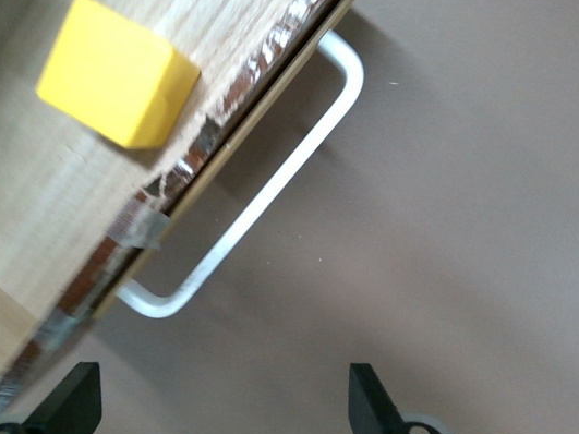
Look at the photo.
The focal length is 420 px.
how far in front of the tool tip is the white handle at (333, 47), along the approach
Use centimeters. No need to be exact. 4
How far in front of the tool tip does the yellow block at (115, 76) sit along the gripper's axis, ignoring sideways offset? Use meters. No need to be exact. 0.03
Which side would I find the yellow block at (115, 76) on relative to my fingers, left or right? left
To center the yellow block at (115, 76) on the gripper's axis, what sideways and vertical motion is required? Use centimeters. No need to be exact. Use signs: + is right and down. [-5, -12]
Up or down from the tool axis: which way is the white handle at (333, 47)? up
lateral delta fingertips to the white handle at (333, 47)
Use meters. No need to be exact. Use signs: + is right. 0.05
